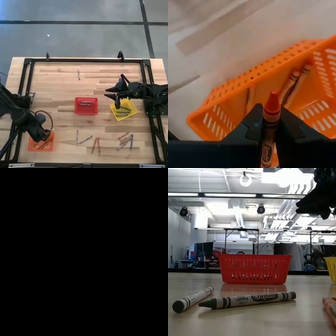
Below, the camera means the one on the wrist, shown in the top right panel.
Is the orange crayon at (270, 123) at less than 19cm from the camera?
Answer: Yep.
Which sits in front relative to the camera, the spot at pixel (185, 26) or the spot at pixel (239, 75)?
Answer: spot at pixel (185, 26)
Please verify whether the lens is less than 33cm from the spot at pixel (271, 82).
Answer: Yep.
